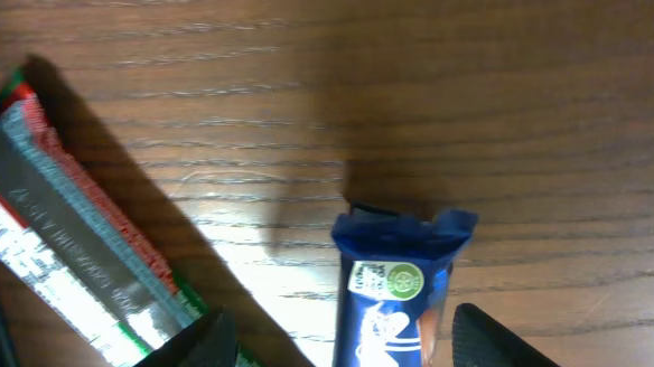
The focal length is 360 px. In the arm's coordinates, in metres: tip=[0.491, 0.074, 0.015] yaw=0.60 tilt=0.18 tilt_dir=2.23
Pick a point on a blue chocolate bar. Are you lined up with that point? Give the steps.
Blue chocolate bar: pixel (389, 325)
Spot straight below the gripper: (339, 312)
Gap right in the image ~ 0.014 m
Gap up in the image ~ -0.001 m
Image right, in the arm's axes = (cos(yaw), sin(yaw)) = (cos(0.60), sin(0.60)) = (0.825, 0.565)
Image up, in the arm's axes = (-sin(yaw), cos(yaw)) = (-0.565, 0.825)
Move = gap right * image right + gap up * image up = 0.014 * (0.825, 0.565) + (-0.001) * (-0.565, 0.825) = (0.012, 0.007) m
Goal = tip + move = (0.491, 0.074) + (0.012, 0.007) = (0.503, 0.081) m
Distance to move = sqrt(0.012**2 + 0.007**2) = 0.014 m
Lined up (within 0.02 m)? 0.014 < 0.02, so yes
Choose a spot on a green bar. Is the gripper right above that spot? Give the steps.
Green bar: pixel (75, 257)
Spot straight below the gripper: (339, 312)
Gap right in the image ~ -0.072 m
Gap up in the image ~ 0.018 m
Image right, in the arm's axes = (cos(yaw), sin(yaw)) = (cos(0.60), sin(0.60)) = (0.825, 0.565)
Image up, in the arm's axes = (-sin(yaw), cos(yaw)) = (-0.565, 0.825)
Move = gap right * image right + gap up * image up = -0.072 * (0.825, 0.565) + 0.018 * (-0.565, 0.825) = (-0.070, -0.026) m
Goal = tip + move = (0.491, 0.074) + (-0.070, -0.026) = (0.421, 0.048) m
Distance to move = sqrt((-0.070)**2 + (-0.026)**2) = 0.075 m
Lined up (within 0.02 m)? 0.075 >= 0.02, so no
